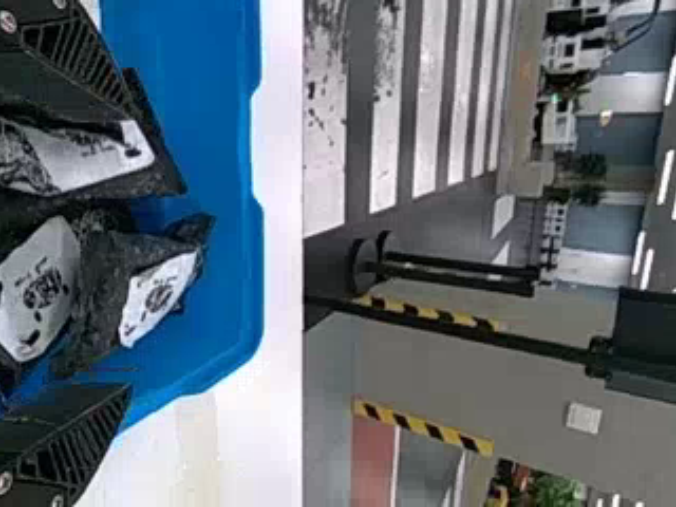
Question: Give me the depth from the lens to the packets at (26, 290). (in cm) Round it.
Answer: 22 centimetres.

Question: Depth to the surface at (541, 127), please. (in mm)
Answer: 8428 millimetres.

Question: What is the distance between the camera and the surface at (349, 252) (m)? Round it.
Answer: 2.48 metres.

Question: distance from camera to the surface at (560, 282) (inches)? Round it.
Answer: 438 inches.

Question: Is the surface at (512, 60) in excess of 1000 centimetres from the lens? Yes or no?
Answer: No.

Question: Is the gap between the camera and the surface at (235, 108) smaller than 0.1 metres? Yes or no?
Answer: No.

